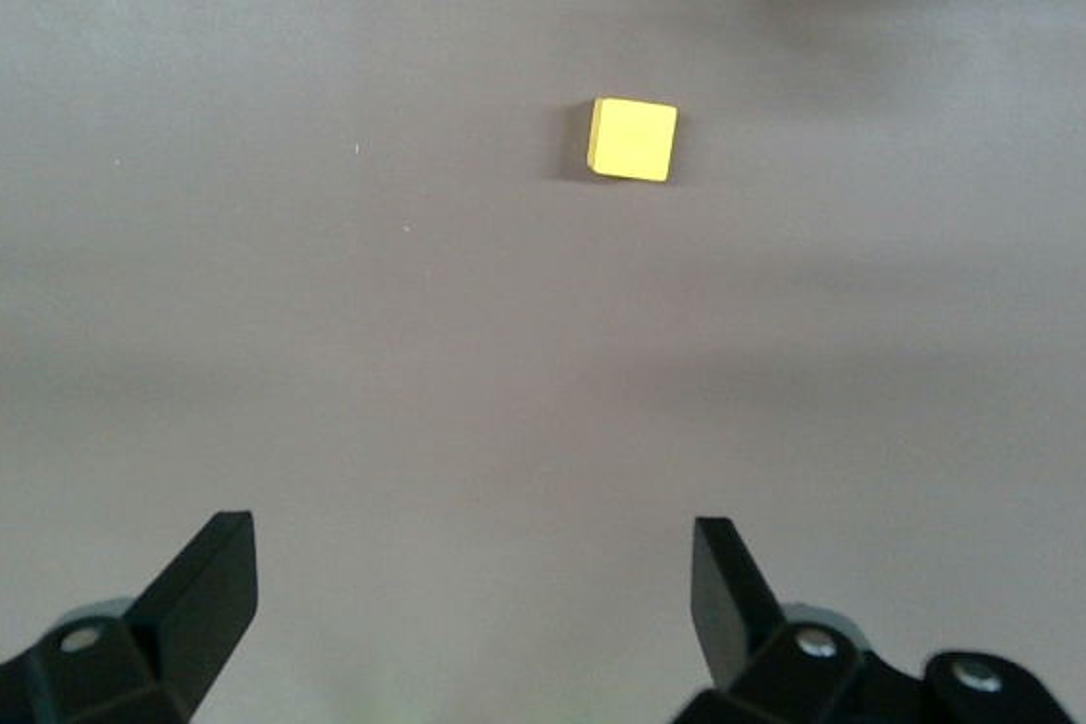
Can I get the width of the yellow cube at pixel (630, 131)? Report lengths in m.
About 0.052 m, judging by the image.
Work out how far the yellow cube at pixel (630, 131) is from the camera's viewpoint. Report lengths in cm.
Depth: 49.2 cm.
